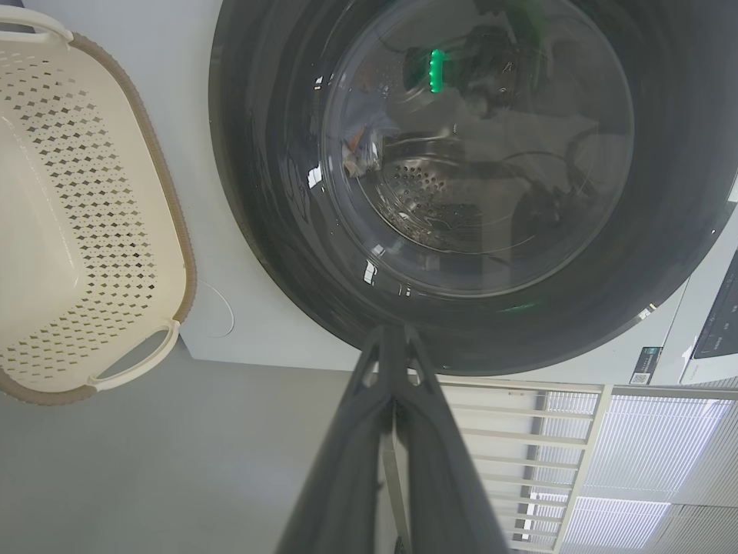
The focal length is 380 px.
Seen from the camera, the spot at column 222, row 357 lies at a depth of 585 mm.
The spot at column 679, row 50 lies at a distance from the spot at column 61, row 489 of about 726 mm.
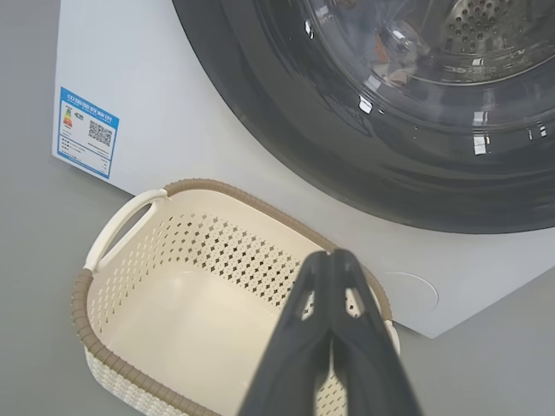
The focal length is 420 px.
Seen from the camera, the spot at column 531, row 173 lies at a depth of 326 mm.
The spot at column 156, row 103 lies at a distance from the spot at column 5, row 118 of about 267 mm.
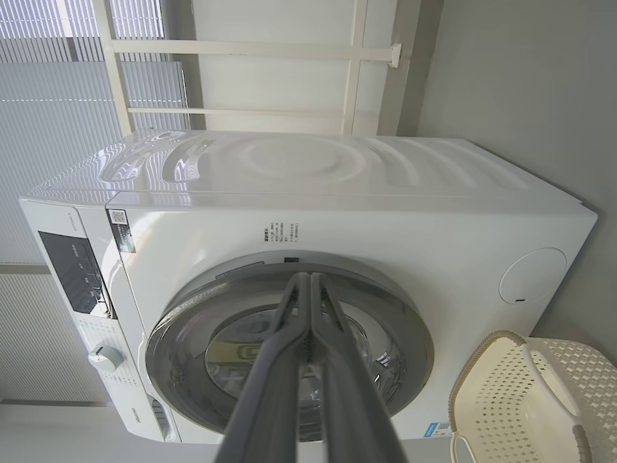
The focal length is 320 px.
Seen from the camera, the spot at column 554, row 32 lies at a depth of 508 mm.
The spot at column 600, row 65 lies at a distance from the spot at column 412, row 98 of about 567 mm.
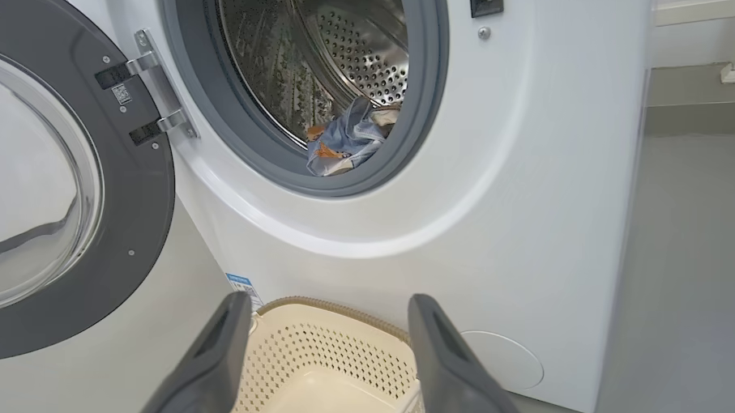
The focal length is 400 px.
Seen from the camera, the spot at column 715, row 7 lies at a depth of 808 mm.
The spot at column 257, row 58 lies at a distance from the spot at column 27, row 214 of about 358 mm.
